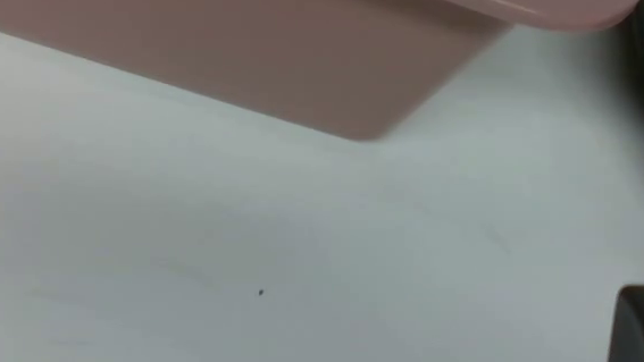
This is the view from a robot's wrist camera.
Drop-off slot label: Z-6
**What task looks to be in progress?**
Can't tell from this frame

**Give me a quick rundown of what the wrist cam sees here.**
A pale, whitish surface fills most of the view, with a smooth pinkish-brown object with a rounded corner at the top. Dark parts show at the right edge, and there's a tiny dark speck on the surface. The image is fairly soft, so finer detail is hard to make out.

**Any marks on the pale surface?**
A small dark speck and faint smudges

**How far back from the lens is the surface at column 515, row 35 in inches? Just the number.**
13.4

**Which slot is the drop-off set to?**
Z-6

